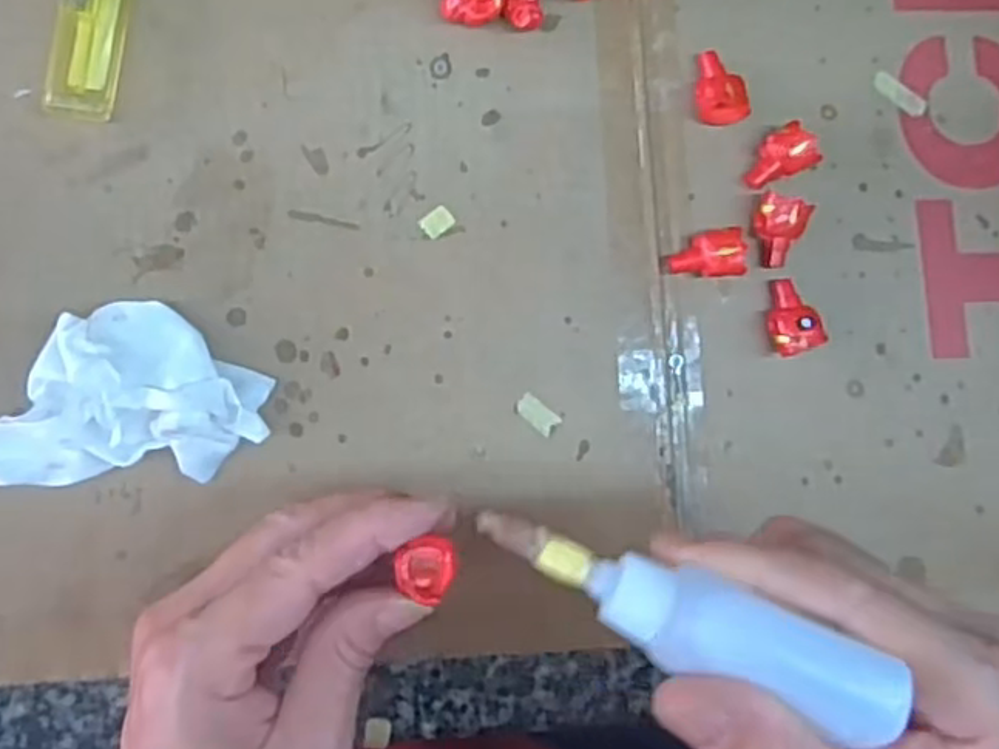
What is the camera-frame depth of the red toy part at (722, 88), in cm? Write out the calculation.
Edge pixels: (713, 50), (713, 126)
Real size parallel to the image plane ≈ 2.7 cm
Size in the image = 126 - 50 = 76 px
Focal length ≈ 940 px
Distance from the camera = focal length * real size / size in the image = 940 * 2.7 / 76 = 33.4 cm
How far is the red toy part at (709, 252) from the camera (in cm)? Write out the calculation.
Edge pixels: (661, 259), (748, 249)
Real size parallel to the image plane ≈ 3.0 cm
Size in the image = sqrt((748 - 661)^2 + (259 - 249)^2) = 88 px
Distance from the camera = focal length * real size / size in the image = 940 * 3.0 / 88 = 32.0 cm
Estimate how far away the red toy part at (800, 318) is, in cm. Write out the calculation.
Edge pixels: (789, 279), (789, 357)
Real size parallel to the image plane ≈ 2.7 cm
Size in the image = 357 - 279 = 78 px
Distance from the camera = focal length * real size / size in the image = 940 * 2.7 / 78 = 32.5 cm
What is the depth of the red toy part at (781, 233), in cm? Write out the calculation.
Edge pixels: (794, 196), (762, 267)
Real size parallel to the image plane ≈ 2.7 cm
Size in the image = sqrt((794 - 762)^2 + (267 - 196)^2) = 78 px
Distance from the camera = focal length * real size / size in the image = 940 * 2.7 / 78 = 32.5 cm
